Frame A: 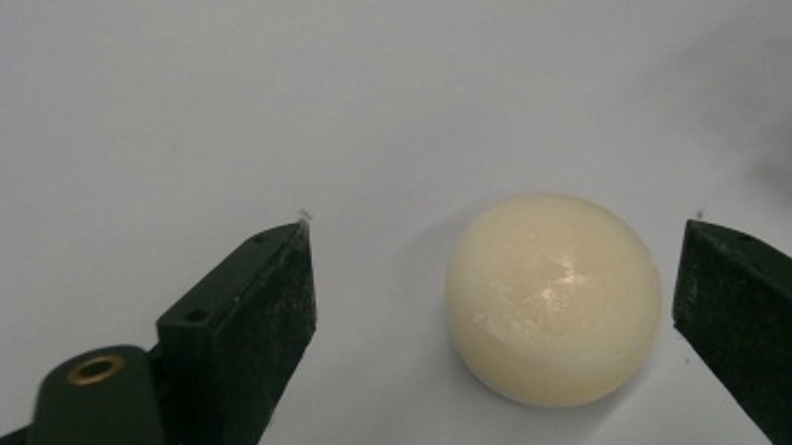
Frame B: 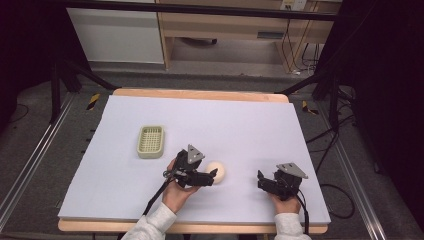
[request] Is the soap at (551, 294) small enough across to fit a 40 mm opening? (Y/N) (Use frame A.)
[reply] N
